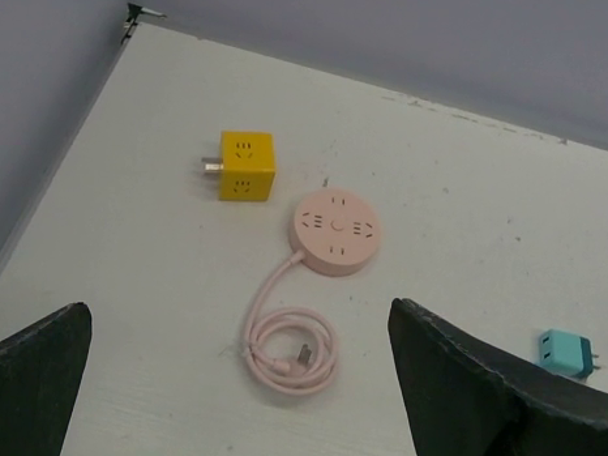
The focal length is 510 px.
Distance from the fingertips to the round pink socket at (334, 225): 43.2cm.
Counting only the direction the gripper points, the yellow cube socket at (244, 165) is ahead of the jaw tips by 33.7cm.
